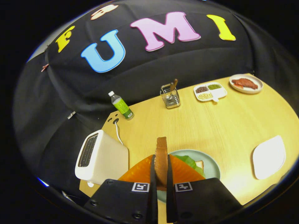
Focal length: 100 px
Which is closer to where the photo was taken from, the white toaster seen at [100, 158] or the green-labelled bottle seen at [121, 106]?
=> The white toaster is the nearer one.
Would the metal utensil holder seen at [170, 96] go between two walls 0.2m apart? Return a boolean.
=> True
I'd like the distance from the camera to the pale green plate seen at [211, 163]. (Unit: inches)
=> 8.9in from the camera.
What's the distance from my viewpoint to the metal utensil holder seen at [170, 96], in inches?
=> 18.3in.
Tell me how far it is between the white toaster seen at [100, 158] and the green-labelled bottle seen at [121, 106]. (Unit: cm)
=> It comes to 38.8cm.
